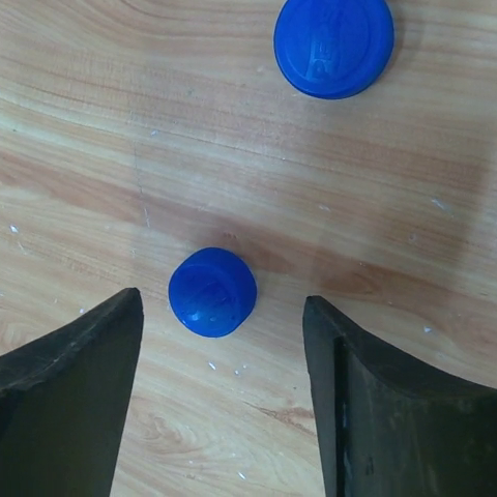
gripper tip distance to the blue cap at (211, 290) ... 5 mm
